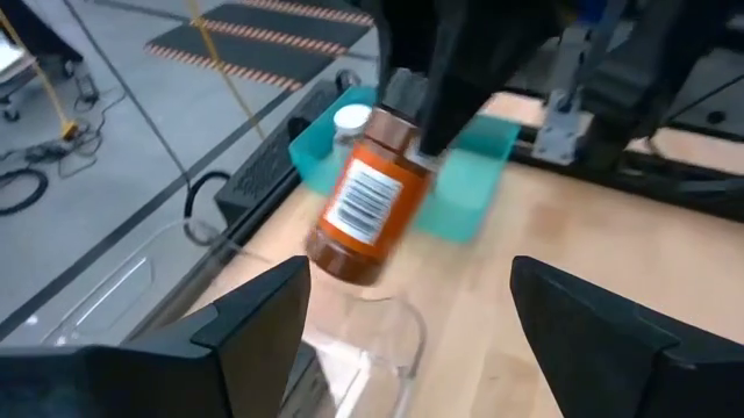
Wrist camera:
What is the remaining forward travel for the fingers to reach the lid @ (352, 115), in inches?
About 14.1 in.

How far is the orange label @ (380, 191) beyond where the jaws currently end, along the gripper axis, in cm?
About 6.7 cm.

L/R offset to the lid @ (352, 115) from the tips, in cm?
3.8 cm left.

